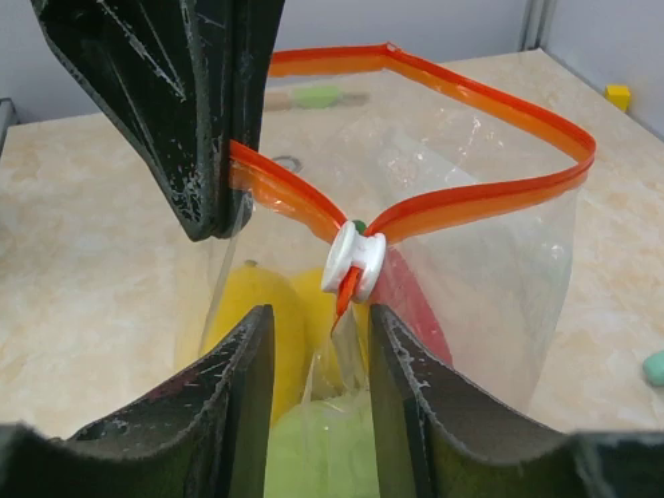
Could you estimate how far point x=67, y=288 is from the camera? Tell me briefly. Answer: Point x=67, y=288 appears at a camera distance of 18.9 inches.
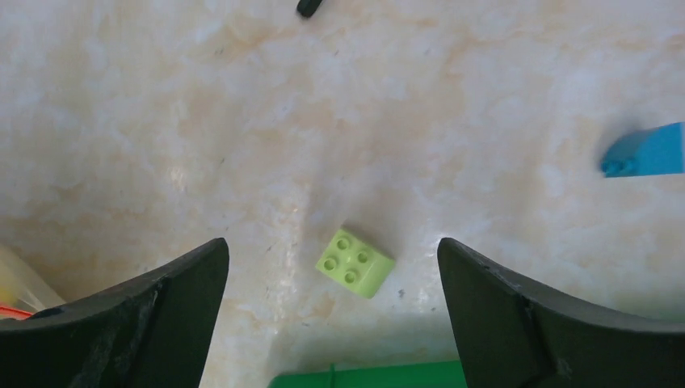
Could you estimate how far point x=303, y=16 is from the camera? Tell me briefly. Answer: Point x=303, y=16 appears at a camera distance of 10.0 inches.
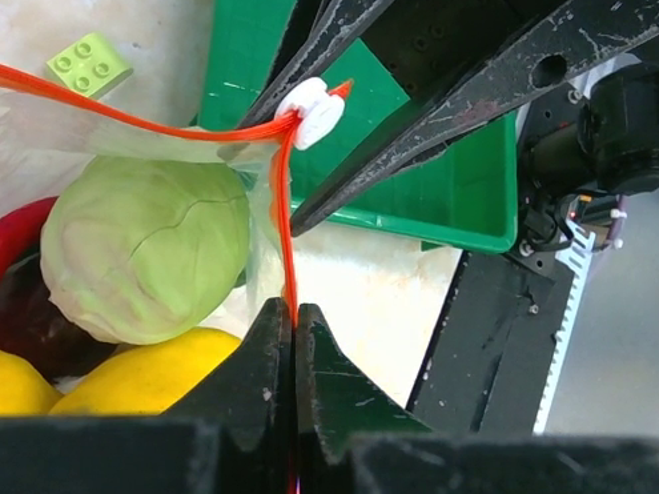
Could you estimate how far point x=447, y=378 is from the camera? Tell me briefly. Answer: Point x=447, y=378 appears at a camera distance of 18.3 inches.
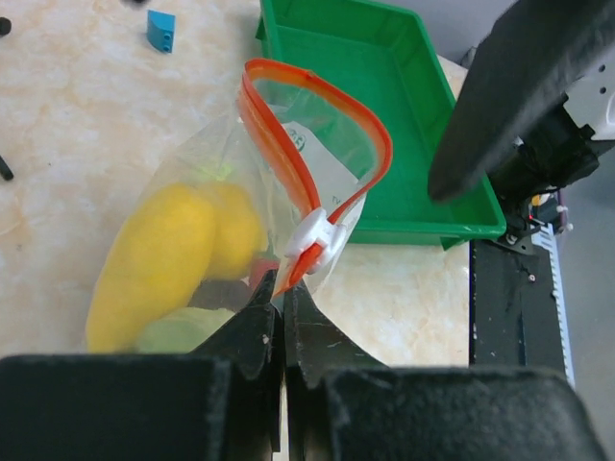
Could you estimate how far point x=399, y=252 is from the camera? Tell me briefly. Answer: Point x=399, y=252 appears at a camera distance of 18.7 inches.
